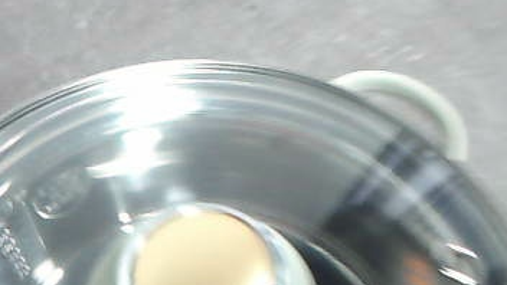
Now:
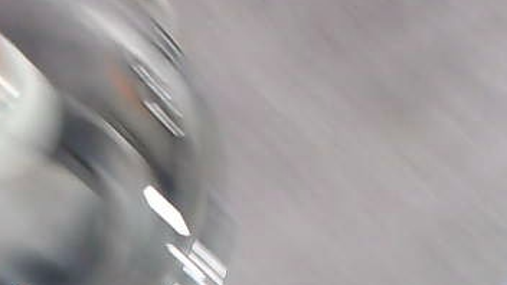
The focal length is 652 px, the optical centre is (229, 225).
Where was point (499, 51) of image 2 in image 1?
out of view
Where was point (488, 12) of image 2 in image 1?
out of view
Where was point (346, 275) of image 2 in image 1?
out of view
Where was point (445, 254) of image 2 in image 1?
out of view
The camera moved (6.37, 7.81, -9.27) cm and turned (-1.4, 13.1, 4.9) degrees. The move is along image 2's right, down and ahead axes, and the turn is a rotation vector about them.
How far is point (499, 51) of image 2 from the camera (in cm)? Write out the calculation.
In image 1: out of view, so can't triangulate
Depth: about 62.8 cm
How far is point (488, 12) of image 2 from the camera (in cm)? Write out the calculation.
In image 1: out of view, so can't triangulate
Depth: about 64.9 cm
